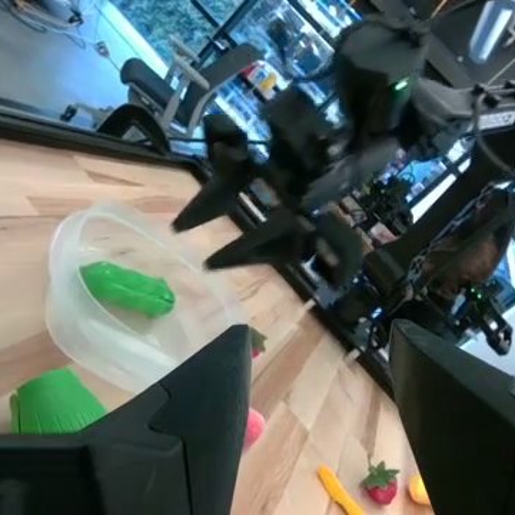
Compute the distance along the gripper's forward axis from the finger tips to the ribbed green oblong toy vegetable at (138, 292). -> 238 mm
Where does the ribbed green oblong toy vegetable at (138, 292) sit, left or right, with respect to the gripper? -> Left
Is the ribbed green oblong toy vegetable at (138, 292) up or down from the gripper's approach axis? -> Down
